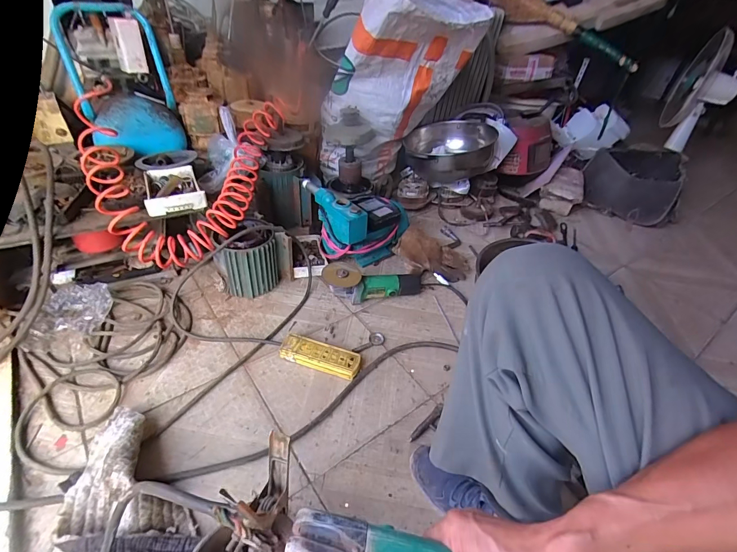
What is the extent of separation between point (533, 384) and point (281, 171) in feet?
3.300

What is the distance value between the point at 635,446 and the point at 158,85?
4.612 ft

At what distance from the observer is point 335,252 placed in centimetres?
102.9

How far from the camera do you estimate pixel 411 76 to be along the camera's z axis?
1237 mm

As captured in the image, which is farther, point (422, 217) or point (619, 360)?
point (422, 217)

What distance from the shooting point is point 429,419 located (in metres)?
0.735

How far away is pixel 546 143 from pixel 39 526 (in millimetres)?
1815

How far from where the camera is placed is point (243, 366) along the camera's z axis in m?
0.803

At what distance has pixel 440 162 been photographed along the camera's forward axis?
1.202 metres

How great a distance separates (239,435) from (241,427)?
0.016 metres

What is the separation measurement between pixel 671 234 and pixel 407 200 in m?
1.042

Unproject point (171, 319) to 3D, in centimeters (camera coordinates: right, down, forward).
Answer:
(-46.8, 10.2, 87.0)

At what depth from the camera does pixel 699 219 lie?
148.3cm

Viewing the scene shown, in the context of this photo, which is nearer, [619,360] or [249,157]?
[619,360]

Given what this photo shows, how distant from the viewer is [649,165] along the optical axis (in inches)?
58.48

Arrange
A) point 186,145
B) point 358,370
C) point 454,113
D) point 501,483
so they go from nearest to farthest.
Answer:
point 501,483
point 358,370
point 186,145
point 454,113

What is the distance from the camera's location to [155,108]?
109.7 centimetres

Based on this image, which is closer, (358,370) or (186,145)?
(358,370)

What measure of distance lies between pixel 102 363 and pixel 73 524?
12.66 inches

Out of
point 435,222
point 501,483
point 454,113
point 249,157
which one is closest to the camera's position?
point 501,483

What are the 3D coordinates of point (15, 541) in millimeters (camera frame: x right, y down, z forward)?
(-523, 393, 542)

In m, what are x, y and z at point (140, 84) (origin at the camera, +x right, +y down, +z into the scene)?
(-0.683, -0.573, 1.097)

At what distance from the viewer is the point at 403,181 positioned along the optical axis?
1.432 meters
